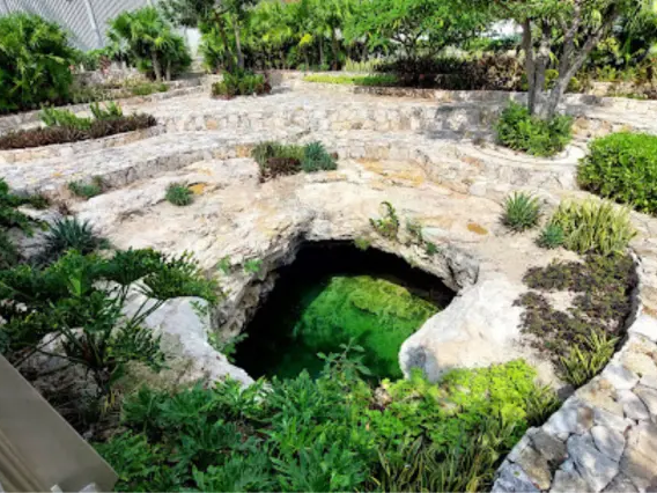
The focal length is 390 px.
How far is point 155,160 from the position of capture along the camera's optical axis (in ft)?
31.0

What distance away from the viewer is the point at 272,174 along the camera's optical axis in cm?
913

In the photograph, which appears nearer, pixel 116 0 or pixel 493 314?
pixel 493 314

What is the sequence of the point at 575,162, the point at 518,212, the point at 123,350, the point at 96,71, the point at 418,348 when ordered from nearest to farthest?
the point at 123,350
the point at 418,348
the point at 518,212
the point at 575,162
the point at 96,71

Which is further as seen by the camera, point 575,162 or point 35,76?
point 35,76

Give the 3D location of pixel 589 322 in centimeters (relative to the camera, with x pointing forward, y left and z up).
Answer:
(475, -318, -92)

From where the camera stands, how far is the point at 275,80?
20511 mm

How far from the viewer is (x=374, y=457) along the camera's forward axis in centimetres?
310

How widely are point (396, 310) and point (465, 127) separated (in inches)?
262

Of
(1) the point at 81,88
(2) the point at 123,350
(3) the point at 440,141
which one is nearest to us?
(2) the point at 123,350

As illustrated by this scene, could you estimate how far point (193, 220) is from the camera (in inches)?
292

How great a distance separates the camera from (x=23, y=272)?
318 centimetres

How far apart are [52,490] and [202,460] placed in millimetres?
1178

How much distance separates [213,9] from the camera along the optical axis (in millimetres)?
15890

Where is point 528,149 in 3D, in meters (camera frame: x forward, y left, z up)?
(8.78, -4.49, 2.17)

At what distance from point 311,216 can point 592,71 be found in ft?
39.5

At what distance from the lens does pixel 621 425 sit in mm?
3234

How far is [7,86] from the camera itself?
13625mm

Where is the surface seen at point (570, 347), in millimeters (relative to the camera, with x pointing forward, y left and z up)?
(4428, -2753, -1149)

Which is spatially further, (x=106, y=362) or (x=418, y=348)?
(x=418, y=348)

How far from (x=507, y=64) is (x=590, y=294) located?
41.8 ft

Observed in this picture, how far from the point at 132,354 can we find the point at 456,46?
17.8 m

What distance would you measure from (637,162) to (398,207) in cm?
405
